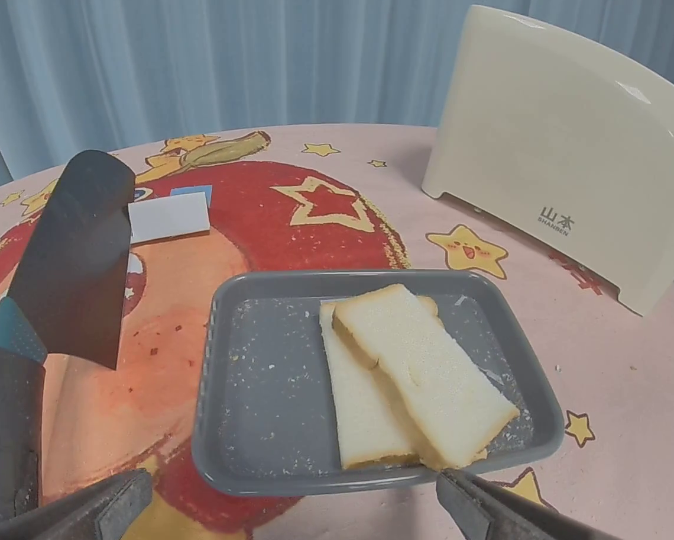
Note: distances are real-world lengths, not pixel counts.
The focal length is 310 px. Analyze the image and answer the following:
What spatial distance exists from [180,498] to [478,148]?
0.947 feet

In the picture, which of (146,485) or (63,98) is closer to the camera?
(146,485)

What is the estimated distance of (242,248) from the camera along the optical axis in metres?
0.198

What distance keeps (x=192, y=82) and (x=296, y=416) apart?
90.2cm

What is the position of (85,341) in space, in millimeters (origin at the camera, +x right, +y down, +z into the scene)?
(-108, 28, 104)

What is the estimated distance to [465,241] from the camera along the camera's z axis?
0.233 meters

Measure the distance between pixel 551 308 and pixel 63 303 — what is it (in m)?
0.272

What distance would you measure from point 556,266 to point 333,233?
0.590ft

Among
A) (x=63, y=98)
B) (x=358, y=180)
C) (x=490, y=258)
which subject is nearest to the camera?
(x=490, y=258)

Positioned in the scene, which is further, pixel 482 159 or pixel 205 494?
pixel 482 159

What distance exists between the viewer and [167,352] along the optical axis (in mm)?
131

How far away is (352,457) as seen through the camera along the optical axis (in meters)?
0.097

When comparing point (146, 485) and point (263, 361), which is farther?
point (263, 361)

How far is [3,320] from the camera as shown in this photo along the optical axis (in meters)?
0.064

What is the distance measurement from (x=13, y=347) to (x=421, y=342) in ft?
0.498

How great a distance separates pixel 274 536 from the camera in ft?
0.264

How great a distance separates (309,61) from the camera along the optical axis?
2.618ft

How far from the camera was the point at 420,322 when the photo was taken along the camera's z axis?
5.32 inches

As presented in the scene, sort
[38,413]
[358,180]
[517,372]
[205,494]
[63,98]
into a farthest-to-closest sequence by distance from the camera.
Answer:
1. [63,98]
2. [358,180]
3. [517,372]
4. [205,494]
5. [38,413]

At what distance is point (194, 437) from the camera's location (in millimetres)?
94

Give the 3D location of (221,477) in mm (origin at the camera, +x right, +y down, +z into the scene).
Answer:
(-39, 72, 87)

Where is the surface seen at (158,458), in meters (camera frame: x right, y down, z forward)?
(-0.069, 0.073, 0.093)

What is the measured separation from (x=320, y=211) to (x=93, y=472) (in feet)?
0.720
